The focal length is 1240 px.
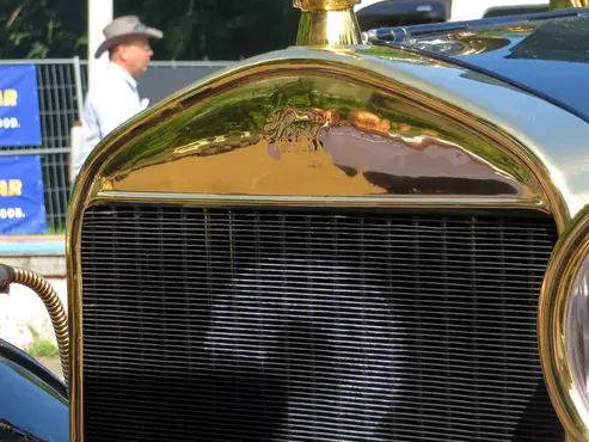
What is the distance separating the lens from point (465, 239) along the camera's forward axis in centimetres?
167

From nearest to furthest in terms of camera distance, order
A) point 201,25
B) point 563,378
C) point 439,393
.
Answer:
point 563,378 → point 439,393 → point 201,25

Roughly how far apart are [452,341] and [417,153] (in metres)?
0.26

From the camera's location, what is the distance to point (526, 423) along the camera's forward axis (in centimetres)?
168

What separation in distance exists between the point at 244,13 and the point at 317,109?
17373 millimetres

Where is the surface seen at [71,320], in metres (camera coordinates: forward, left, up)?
(2.14, 0.39, -0.17)

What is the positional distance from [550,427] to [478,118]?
425 mm

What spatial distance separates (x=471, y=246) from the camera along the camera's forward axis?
5.48 feet

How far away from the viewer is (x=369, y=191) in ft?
5.70

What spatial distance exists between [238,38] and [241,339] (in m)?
17.3

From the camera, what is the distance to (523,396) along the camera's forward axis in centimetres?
167

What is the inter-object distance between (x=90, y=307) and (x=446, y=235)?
0.69 meters

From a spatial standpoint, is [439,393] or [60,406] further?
[60,406]

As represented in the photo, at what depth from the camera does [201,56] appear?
1863 cm

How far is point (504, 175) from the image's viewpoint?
5.34 feet

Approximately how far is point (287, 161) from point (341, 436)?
414 mm

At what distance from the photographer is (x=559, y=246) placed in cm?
141

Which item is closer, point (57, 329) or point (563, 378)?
point (563, 378)

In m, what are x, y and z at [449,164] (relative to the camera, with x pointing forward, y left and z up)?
(1.68, -0.21, 0.08)

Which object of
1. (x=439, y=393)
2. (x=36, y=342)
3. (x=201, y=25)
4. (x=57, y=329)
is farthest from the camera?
(x=201, y=25)

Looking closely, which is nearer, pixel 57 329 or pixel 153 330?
pixel 153 330

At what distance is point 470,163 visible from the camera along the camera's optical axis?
1.67m

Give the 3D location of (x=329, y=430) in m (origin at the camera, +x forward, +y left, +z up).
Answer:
(1.84, -0.05, -0.31)
